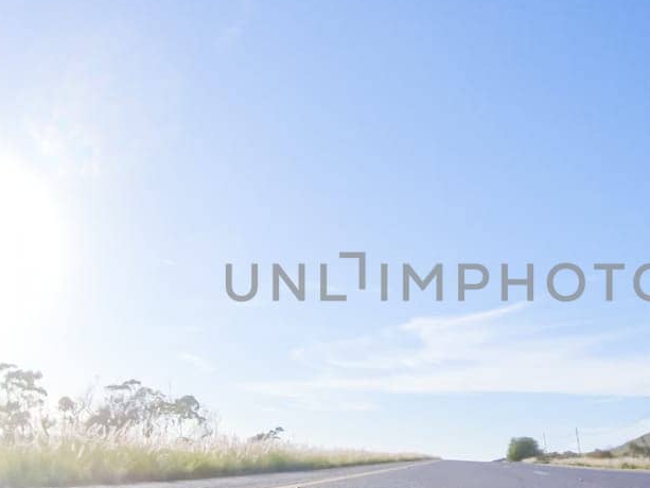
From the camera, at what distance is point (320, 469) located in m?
22.2

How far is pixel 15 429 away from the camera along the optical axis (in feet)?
39.8

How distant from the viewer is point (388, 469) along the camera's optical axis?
20.2 m

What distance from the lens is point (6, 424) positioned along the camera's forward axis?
12.3 m

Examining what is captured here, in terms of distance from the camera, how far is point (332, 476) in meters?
13.0

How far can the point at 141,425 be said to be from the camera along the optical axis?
14832 mm

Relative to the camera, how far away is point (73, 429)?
12692 mm

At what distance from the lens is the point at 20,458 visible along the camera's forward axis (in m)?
10.5

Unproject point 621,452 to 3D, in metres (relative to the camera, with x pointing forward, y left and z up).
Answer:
(66.20, -29.18, -20.53)

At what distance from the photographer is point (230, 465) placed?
663 inches
